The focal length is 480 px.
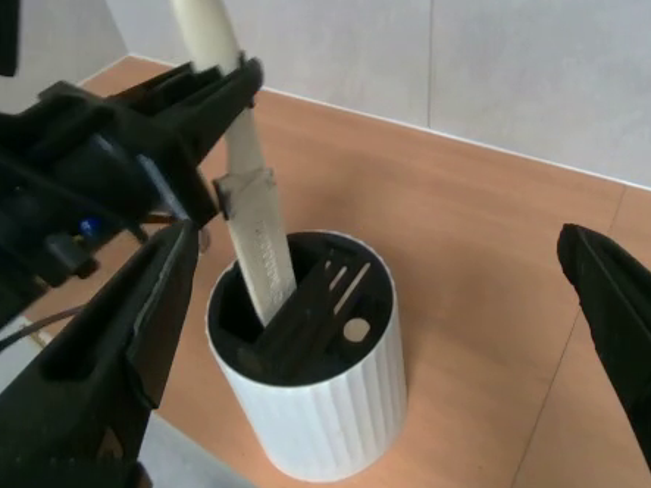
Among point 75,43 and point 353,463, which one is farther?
point 75,43

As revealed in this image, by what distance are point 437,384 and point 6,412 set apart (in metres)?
0.48

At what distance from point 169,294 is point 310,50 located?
77.3 centimetres

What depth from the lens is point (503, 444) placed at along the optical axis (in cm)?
45.0

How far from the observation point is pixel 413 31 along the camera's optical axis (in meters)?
0.67

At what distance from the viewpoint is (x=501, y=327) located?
54.1 centimetres

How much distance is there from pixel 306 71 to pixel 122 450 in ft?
2.72

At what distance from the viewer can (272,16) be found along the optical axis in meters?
0.80

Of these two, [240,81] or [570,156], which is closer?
[240,81]

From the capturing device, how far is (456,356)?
20.56 inches

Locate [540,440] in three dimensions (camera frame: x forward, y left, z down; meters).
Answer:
(0.448, -0.207, 0.189)

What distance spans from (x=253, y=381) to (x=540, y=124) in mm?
530

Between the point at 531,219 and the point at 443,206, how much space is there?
0.400 feet

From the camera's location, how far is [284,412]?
35.0 centimetres

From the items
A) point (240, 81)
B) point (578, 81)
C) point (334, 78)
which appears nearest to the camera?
point (240, 81)

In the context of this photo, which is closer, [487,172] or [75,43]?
[487,172]

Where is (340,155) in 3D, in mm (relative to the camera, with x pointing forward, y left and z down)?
(789, -25, -146)

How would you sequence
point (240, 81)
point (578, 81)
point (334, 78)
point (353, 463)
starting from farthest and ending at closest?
point (334, 78)
point (578, 81)
point (353, 463)
point (240, 81)

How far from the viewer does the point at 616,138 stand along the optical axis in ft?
1.94

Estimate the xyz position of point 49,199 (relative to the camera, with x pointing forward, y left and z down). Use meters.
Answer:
(0.219, 0.124, -0.020)

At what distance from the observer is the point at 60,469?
63 millimetres

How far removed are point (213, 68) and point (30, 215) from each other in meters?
0.12

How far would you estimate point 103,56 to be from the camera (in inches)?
42.76
